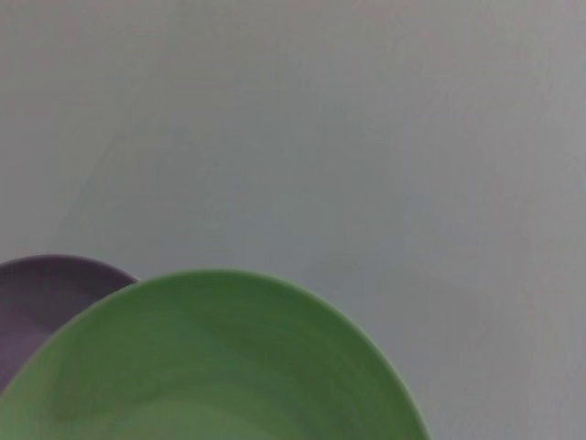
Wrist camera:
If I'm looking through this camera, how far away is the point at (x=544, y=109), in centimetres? 59.1 centimetres
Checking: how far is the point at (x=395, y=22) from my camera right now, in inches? 24.9 inches
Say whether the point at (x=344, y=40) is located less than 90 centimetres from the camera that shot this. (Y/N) Y
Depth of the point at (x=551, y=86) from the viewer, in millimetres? 601 millimetres
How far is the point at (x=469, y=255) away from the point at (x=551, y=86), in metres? 0.209 metres
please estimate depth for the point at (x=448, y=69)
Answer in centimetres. 61.5 centimetres
